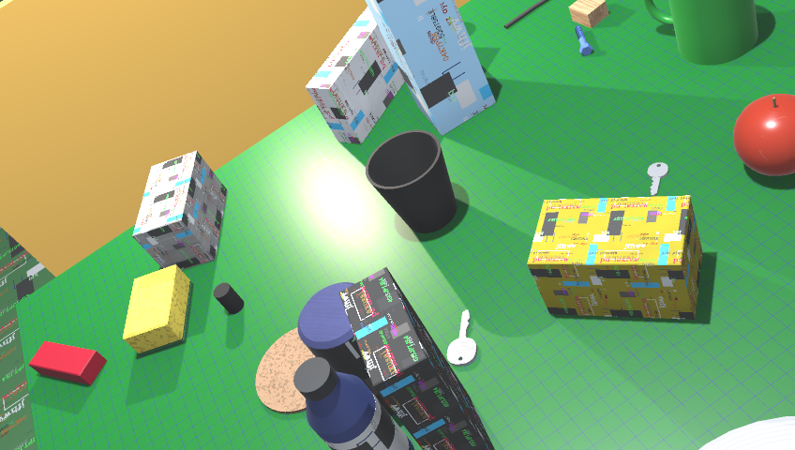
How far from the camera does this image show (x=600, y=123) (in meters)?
0.887

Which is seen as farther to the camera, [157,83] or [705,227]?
[157,83]

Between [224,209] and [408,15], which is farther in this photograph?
[224,209]

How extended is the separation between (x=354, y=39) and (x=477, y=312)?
1.306 feet

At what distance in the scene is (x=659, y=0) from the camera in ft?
3.222

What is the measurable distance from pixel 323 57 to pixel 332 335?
757 millimetres

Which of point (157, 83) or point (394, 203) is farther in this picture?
point (157, 83)

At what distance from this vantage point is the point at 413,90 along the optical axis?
0.973 m

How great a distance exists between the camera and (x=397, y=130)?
1014mm

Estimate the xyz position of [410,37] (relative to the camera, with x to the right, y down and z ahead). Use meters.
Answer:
(0.013, -0.197, 0.884)

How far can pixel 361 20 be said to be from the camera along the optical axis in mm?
1033

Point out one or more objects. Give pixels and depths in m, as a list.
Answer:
- sponge (158, 311): 0.906 m
- block (67, 362): 0.935 m

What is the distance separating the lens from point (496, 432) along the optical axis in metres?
0.696

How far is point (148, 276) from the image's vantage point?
954 millimetres

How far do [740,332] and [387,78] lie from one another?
0.542 meters

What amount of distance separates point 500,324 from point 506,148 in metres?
0.232

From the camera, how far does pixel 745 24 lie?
849mm

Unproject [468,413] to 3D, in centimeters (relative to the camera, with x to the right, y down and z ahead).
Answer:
(5.2, 13.9, 61.8)
